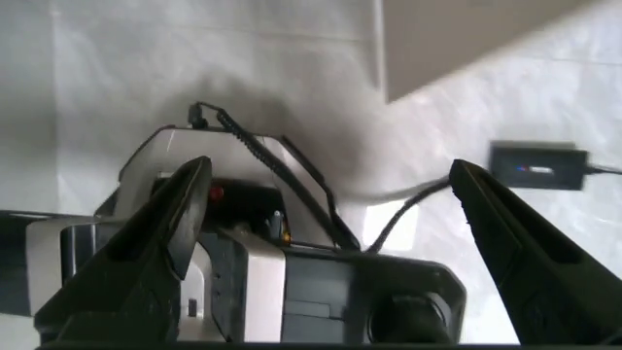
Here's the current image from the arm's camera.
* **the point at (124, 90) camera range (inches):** 33
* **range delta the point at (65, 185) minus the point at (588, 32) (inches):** 8
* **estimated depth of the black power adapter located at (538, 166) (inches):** 30
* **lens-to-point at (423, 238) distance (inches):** 34
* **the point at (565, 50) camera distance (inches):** 29
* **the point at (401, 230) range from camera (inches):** 34
